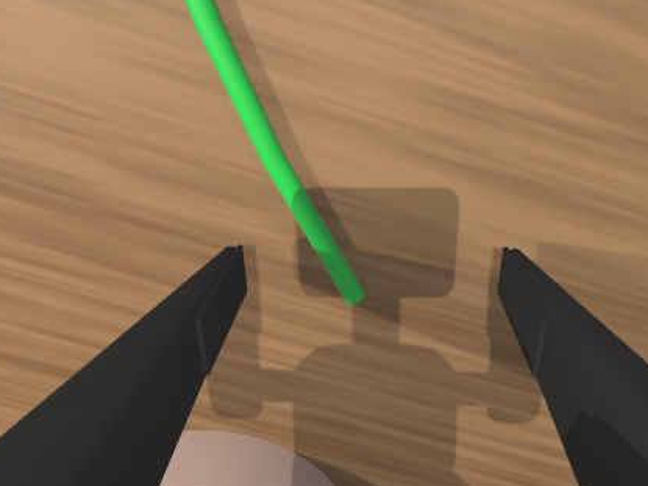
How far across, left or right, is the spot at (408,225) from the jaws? I'd say 1.1 centimetres right.
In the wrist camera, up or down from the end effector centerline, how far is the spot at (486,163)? About 2.8 centimetres up.
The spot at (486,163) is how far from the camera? It's roughly 12.9 centimetres from the lens.
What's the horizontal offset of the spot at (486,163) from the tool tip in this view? 3.2 centimetres right or so.
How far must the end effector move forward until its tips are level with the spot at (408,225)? Approx. 1.1 centimetres.
